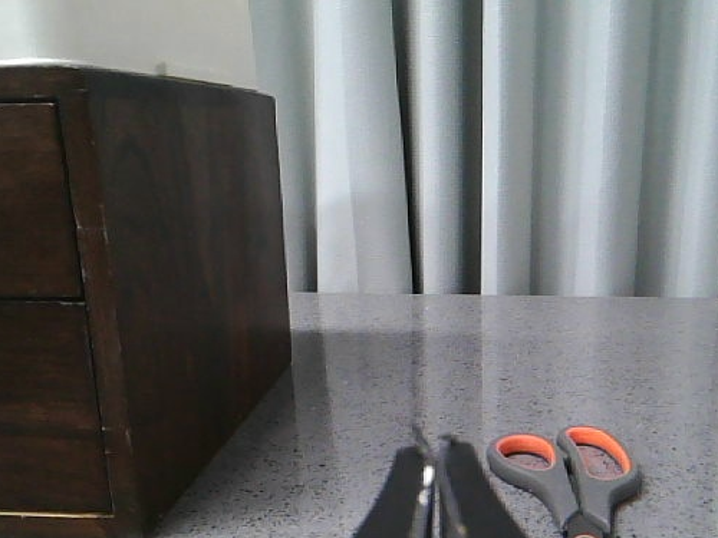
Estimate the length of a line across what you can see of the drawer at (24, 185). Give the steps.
True span ≈ 7.8 cm
Endpoints: (24, 104), (24, 297)
Apparent span = 297 − 104 = 193 px
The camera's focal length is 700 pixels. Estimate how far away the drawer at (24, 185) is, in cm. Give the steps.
Depth = focal length × true span ÷ apparent span = 700 × 7.8 ÷ 193 = 28.3 cm
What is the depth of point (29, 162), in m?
0.277
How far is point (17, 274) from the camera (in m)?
0.290
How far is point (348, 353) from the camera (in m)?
0.584
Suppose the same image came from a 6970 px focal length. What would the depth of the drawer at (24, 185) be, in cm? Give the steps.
Depth = focal length × true span ÷ apparent span = 6970 × 7.8 ÷ 193 = 281.7 cm
